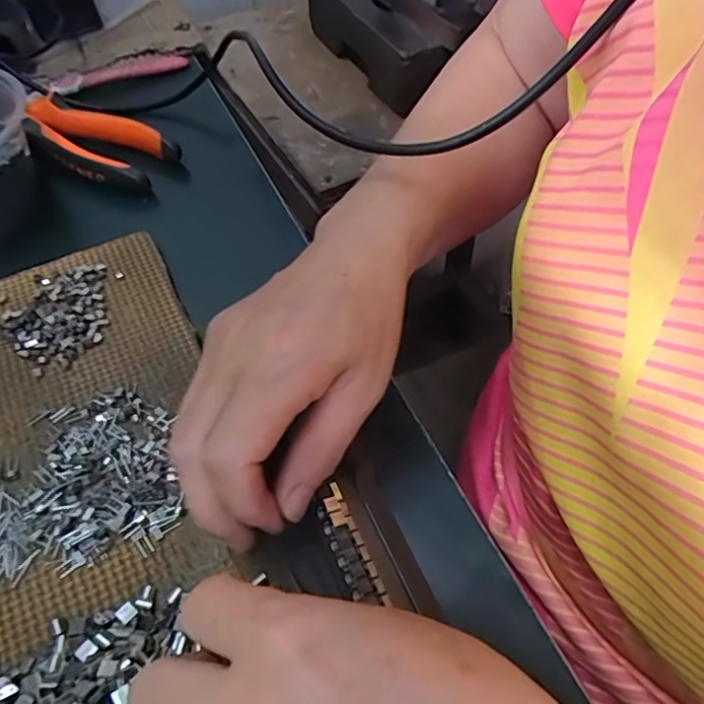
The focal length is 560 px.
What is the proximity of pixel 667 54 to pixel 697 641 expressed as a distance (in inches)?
7.19

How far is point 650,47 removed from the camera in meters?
0.177

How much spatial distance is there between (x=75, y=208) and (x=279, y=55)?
24.7 centimetres

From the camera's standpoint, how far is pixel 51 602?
241mm

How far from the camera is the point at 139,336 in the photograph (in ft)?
1.053

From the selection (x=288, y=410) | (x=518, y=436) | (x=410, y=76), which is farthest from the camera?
(x=410, y=76)

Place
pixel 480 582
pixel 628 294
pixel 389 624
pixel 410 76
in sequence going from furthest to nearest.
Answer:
pixel 410 76 → pixel 480 582 → pixel 628 294 → pixel 389 624

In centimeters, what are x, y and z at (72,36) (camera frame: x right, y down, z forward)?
(-23.9, -27.2, 51.6)

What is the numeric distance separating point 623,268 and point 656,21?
0.078 m

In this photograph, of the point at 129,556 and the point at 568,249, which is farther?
the point at 129,556

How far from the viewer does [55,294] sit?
0.338 meters

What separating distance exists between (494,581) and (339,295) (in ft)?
0.451

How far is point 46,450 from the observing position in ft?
0.916

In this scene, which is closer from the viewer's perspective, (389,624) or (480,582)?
(389,624)

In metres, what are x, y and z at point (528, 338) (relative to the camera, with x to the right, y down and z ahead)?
(0.073, -0.005, 0.225)

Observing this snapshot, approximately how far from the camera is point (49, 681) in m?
0.213

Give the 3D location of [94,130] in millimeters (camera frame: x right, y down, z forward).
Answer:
(-183, -159, 426)

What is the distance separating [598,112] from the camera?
0.194m

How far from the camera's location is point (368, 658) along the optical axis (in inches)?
5.89

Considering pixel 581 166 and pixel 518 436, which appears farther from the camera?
pixel 518 436

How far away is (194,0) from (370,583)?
70.7 centimetres

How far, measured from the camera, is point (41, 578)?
9.73 inches

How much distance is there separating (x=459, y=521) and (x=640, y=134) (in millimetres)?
175
